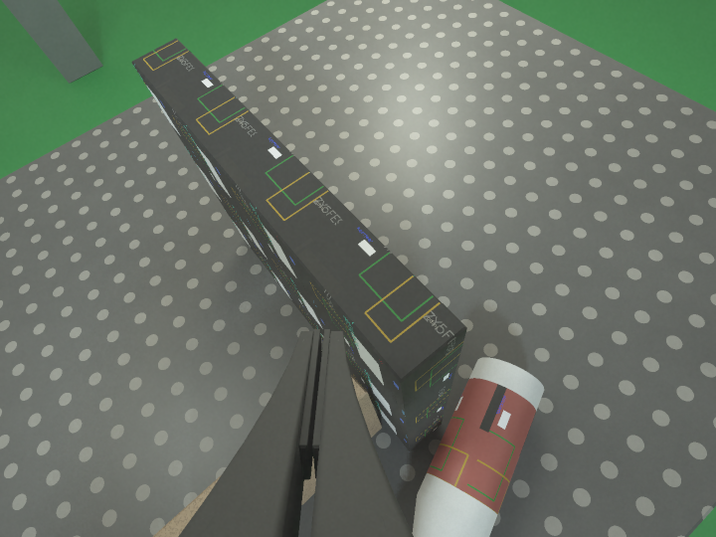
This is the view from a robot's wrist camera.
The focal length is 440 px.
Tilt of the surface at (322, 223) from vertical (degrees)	90
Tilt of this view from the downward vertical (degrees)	30
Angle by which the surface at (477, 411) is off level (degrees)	27
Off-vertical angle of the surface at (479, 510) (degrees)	60
